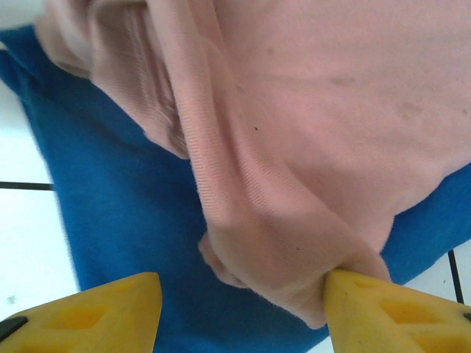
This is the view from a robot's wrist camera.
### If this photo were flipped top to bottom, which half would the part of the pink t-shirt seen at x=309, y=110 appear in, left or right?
Right

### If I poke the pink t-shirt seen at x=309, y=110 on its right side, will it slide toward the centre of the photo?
Yes

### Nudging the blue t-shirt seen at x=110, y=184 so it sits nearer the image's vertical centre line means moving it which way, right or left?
Right

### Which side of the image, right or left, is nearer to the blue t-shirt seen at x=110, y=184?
Left

